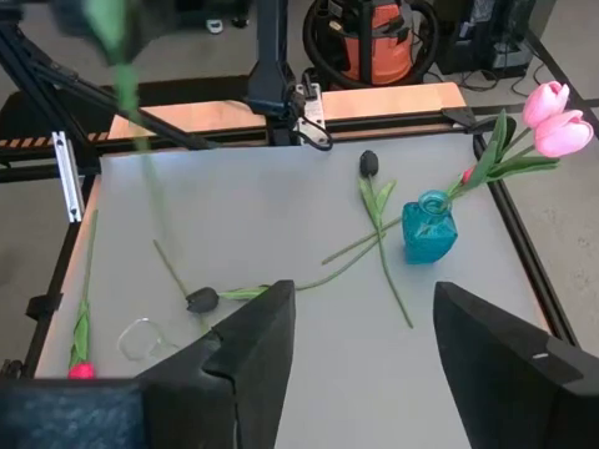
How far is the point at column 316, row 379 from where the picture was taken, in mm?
531

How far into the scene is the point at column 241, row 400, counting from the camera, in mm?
60

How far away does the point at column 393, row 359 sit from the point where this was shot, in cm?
53.7

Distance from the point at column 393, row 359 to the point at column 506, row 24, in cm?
211.9

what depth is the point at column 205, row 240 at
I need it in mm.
675

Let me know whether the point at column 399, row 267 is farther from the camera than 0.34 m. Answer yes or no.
Yes.

